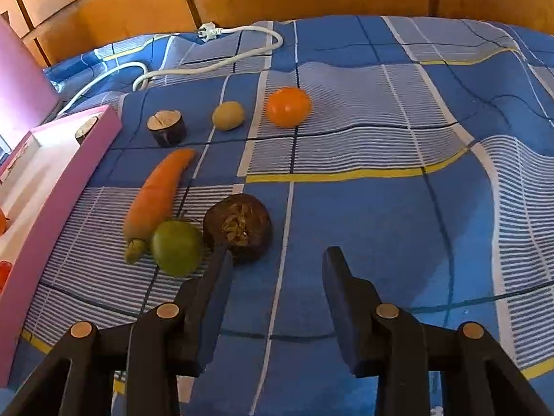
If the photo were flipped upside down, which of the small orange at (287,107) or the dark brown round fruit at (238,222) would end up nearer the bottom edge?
the small orange
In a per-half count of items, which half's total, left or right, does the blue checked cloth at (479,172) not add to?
left
